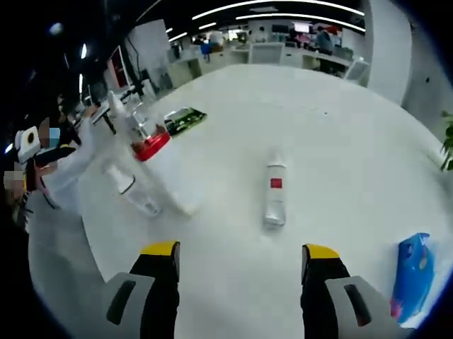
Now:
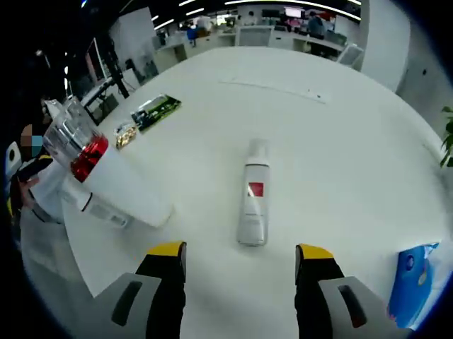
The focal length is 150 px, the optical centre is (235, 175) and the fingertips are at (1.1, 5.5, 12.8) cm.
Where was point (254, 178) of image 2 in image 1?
[274, 176]
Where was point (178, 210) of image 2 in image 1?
[207, 203]
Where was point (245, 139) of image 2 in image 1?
[264, 147]
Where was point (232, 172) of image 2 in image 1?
[254, 173]
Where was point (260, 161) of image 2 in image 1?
[278, 163]
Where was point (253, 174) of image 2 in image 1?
[273, 172]
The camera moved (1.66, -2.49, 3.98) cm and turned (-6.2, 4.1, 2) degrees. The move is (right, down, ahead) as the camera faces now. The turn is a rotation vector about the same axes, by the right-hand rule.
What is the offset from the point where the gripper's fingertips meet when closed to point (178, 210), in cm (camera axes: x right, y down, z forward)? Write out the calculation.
Match in image 1: (207, 203)
Lens distortion: too large to triangulate
Depth by eye ≈ 17.4 cm
Right of the camera ≈ -7.2 cm
Down from the camera ≈ 4.4 cm
Offset = (right, down, depth) - fingertips = (-7.2, 4.4, 17.4) - (1.1, 5.5, 12.8) = (-8.3, -1.1, 4.6) cm
Is that point where the fingertips would close? no
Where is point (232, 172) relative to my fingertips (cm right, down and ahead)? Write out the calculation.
Match in image 1: (254, 173)
Lens distortion: small
Corrected for the turn = (254, 173) rotated by (6.2, -4.1, -2) degrees = (243, 156)
Shift in y = 156 - 172 = -16 px
Pixels from centre = 156 - 175 = -19 px
Depth = (focal length * move down - pixels from centre * move ahead) / shift = (150 * (-2.49) - (-19) * 3.98) / (-16) = (-373.5 - (-75.62)) / (-16) = -297.88 / (-16) = 18.6 cm
Right of the camera = (x - centre x) * depth / focal length = (232 - 235) * 18.6 / 150 = -0.4 cm
Down from the camera = (y - centre y) * depth / focal length = (172 - 175) * 18.6 / 150 = -0.4 cm
Offset = (right, down, depth) - fingertips = (-0.4, -0.4, 18.6) - (1.1, 5.5, 12.8) = (-1.5, -5.9, 5.8) cm
Is that point where the fingertips would close? no
